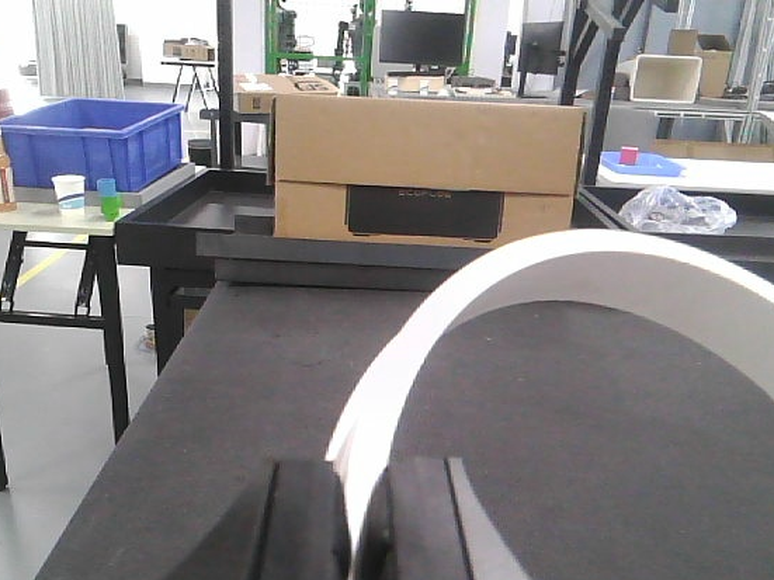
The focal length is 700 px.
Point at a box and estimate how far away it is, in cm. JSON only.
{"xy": [422, 172], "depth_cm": 107.1}
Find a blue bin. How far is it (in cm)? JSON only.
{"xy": [128, 141], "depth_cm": 166.9}
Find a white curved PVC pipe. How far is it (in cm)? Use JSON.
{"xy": [680, 287], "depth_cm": 16.9}
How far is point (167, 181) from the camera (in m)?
1.892
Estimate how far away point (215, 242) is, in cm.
108.5
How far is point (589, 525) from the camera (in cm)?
59.6
